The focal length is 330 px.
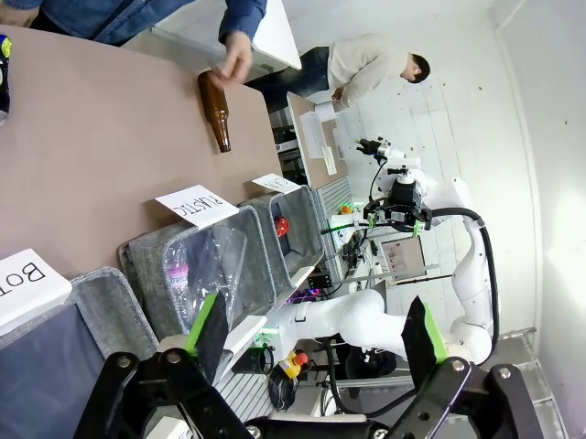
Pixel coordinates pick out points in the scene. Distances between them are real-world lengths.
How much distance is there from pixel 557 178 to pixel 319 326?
2.382 metres

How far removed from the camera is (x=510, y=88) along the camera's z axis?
89.39 inches

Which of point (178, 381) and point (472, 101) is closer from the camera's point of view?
point (178, 381)

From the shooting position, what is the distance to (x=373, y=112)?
2716 millimetres

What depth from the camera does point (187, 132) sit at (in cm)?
65.1

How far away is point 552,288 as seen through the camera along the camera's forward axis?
2.186 metres

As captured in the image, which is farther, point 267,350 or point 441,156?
point 441,156

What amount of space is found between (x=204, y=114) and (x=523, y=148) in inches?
110.89

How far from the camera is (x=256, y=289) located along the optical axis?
706mm

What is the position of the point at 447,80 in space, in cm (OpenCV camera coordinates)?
(139.9, -126.3, 245.3)

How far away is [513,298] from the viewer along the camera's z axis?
260.0 centimetres

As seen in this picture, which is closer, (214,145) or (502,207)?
(214,145)

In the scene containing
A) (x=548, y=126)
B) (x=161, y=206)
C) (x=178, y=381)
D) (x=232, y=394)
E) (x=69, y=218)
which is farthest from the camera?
(x=548, y=126)

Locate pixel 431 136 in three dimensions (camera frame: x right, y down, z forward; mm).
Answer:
(1255, -773, 2599)

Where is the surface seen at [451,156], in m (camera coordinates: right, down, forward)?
(1.431, -0.602, 2.577)

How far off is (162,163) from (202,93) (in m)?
0.217

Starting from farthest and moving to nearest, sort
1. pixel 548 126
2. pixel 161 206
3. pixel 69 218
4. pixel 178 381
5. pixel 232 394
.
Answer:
pixel 548 126 > pixel 232 394 > pixel 161 206 > pixel 69 218 > pixel 178 381

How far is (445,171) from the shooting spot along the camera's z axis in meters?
2.622

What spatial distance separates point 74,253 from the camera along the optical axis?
0.406 meters

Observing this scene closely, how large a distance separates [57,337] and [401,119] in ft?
9.375

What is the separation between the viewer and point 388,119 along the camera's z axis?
2682 mm

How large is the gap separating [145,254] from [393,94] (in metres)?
2.737

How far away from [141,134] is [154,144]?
33mm
